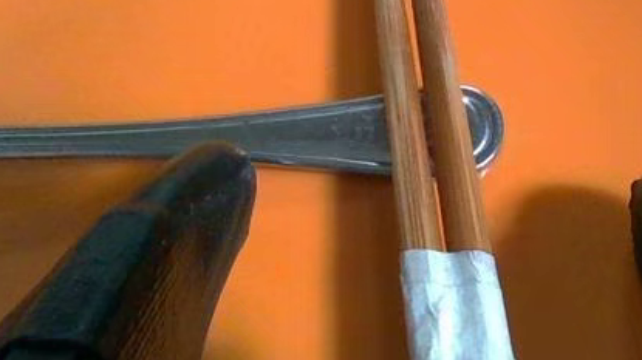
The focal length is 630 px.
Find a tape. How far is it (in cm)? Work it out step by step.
Position in the image: (460, 332)
Endpoints: (411, 342), (508, 331)
Apparent span = sqrt((508 - 411)^2 + (342 - 331)^2) = 98 px
Actual span: about 1.3 cm
Distance = focal length * actual span / apparent span = 630 * 1.3 / 98 = 8.4 cm
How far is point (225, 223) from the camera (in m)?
0.09
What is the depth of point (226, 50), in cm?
14.0
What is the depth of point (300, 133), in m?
0.12
